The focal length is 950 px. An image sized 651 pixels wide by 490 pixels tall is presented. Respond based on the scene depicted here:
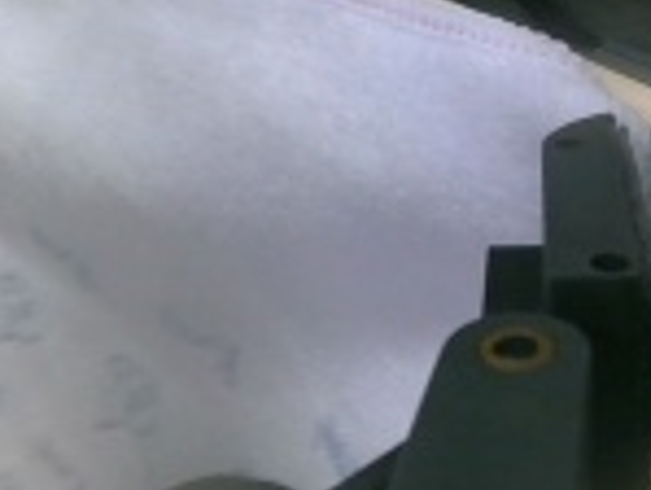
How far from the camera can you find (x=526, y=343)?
0.073 meters

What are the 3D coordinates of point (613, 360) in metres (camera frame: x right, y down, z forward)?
(0.024, 0.010, 0.079)

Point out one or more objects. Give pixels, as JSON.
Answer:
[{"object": "towel", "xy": [128, 190]}]

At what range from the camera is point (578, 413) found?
64 mm

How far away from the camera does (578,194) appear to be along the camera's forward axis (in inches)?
3.57

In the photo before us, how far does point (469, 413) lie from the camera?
0.213 ft

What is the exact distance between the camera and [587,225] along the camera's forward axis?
3.35 inches

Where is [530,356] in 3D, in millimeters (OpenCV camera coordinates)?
(16, 9, 72)

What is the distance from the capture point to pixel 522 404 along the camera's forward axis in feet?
0.214

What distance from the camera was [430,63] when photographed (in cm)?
15.9

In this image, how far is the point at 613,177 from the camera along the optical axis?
94 mm

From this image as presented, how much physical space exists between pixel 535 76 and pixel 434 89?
0.022 m
